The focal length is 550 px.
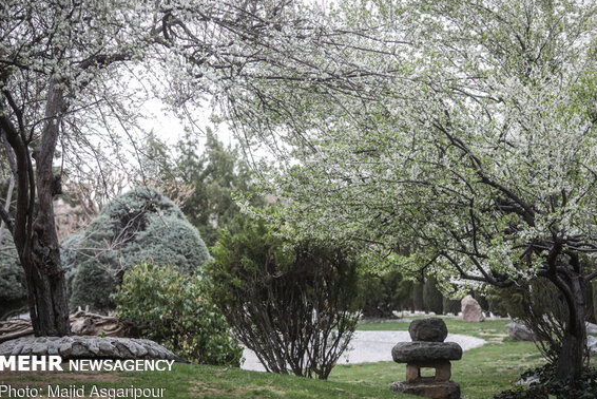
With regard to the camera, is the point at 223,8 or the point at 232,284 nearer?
the point at 223,8

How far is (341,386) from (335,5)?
6854 millimetres

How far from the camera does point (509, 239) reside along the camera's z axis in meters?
7.02

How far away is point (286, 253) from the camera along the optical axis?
787 centimetres

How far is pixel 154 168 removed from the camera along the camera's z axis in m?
6.51

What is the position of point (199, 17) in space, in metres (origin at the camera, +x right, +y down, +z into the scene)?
(-0.85, -1.57, 4.75)

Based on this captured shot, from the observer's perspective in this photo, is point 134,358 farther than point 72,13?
Yes

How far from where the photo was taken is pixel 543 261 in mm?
6727

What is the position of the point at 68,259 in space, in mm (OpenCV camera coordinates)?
(-5377, 1390, 12892)

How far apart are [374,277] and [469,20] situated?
437cm

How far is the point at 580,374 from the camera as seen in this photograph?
7.38 m

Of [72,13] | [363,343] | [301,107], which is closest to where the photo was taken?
[72,13]

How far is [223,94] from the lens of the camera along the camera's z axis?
5.20m

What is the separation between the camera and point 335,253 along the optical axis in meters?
8.29

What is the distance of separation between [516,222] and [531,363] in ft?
17.6

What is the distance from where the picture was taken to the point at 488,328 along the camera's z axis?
20173 millimetres

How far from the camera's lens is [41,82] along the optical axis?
5822mm

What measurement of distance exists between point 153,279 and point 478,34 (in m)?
6.41

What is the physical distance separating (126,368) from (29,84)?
11.2 ft

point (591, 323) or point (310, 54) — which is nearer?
point (310, 54)

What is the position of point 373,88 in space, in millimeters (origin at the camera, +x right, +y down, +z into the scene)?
(733, -1081, 5325)

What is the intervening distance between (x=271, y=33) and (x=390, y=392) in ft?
16.0

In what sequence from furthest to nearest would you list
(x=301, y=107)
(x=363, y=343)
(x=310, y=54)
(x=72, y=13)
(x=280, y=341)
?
1. (x=363, y=343)
2. (x=280, y=341)
3. (x=301, y=107)
4. (x=310, y=54)
5. (x=72, y=13)
